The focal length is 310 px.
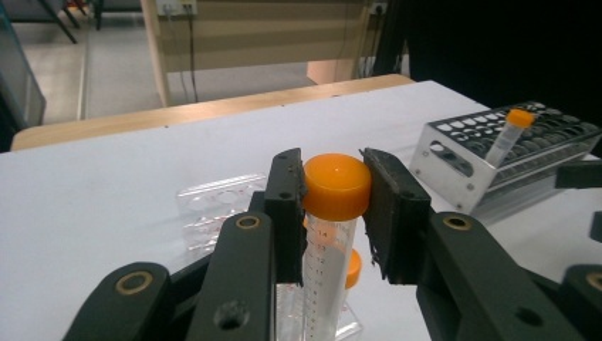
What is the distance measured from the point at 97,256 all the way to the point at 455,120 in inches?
17.01

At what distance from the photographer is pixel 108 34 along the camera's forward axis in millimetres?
3059

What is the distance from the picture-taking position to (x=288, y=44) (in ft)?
5.518

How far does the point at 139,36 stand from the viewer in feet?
10.212

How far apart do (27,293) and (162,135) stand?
24.8 cm

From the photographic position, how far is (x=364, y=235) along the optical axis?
1.081ft

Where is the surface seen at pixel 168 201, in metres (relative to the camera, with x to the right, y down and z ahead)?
(-0.147, 0.034, 0.342)

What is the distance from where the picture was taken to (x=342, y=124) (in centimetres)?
51.7

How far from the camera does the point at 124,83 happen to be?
2187 mm

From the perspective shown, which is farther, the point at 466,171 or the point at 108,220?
the point at 466,171

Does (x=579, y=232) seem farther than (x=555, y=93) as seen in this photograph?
No

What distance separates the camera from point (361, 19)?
1.760m

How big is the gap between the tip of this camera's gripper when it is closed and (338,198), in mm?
18

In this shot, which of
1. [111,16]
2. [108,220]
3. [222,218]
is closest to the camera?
[222,218]

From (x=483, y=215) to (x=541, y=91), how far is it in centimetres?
93.9

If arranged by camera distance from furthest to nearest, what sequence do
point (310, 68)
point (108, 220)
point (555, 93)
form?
1. point (310, 68)
2. point (555, 93)
3. point (108, 220)

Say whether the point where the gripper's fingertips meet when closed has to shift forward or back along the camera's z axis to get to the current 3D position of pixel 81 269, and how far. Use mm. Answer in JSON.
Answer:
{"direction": "forward", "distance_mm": 157}

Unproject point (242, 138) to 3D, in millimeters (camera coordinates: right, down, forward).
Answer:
(-86, -47, 456)

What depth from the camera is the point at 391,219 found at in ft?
0.262

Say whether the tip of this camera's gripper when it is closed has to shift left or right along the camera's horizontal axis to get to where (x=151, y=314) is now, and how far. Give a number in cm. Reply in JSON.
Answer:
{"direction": "left", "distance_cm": 3.4}

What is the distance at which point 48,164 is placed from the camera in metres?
0.374

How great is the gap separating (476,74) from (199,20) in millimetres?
1244

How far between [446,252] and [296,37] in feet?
5.814

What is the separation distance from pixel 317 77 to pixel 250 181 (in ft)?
7.343

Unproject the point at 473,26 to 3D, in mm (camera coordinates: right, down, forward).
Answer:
(682, -570, 1207)

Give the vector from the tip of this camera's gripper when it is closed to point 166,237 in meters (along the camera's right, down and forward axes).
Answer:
(-0.142, 0.064, 0.192)

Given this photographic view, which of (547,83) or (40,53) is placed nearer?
(547,83)
